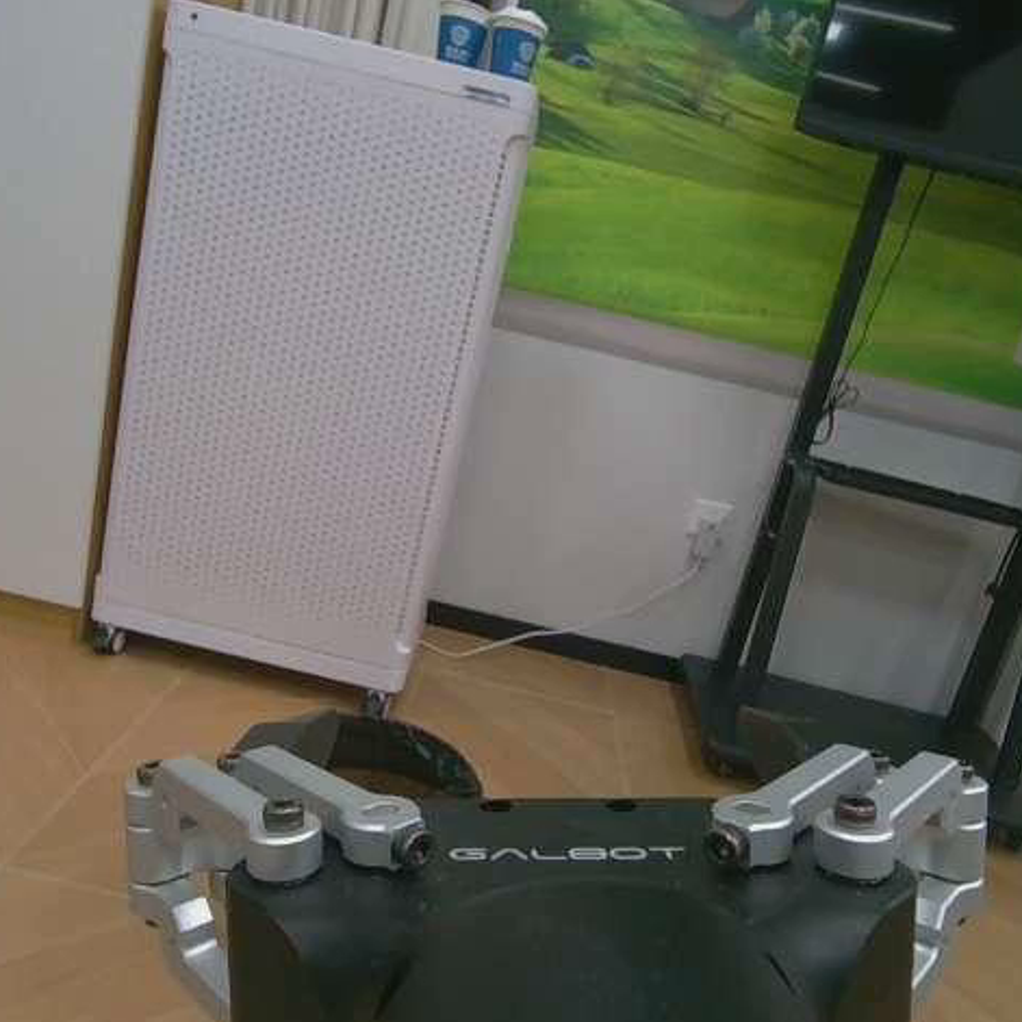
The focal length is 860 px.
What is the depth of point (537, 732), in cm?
159.6
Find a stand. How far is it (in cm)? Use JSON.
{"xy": [725, 684], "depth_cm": 179.2}
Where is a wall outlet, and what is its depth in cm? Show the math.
Position in the image: (706, 517)
Opposite edges: (703, 560), (712, 502)
Size in the image = sqrt((712 - 703)^2 + (560 - 502)^2) = 59 px
True size: about 12.8 cm
Depth = focal length * true size / size in the image = 860 * 12.8 / 59 = 186.6 cm
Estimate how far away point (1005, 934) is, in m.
1.309
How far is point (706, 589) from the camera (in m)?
1.925
